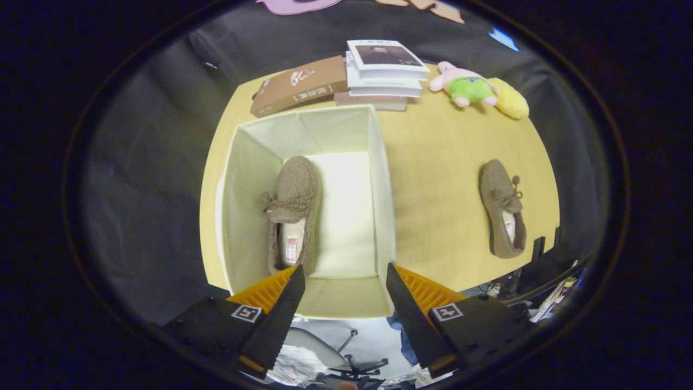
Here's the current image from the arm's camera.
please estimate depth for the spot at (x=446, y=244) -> roughly 0.309 m
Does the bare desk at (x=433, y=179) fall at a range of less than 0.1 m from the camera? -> no
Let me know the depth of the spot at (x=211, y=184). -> roughly 0.389 m
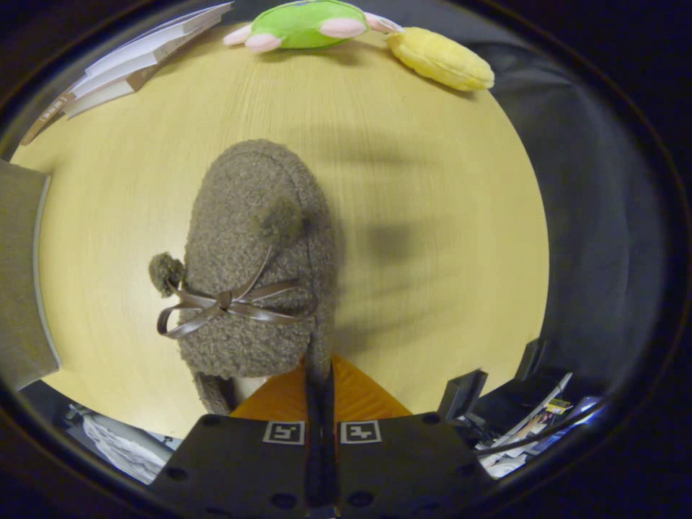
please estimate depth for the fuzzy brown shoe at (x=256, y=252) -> roughly 0.094 m
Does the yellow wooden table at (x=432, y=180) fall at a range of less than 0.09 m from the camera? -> no
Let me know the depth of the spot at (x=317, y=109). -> roughly 0.182 m
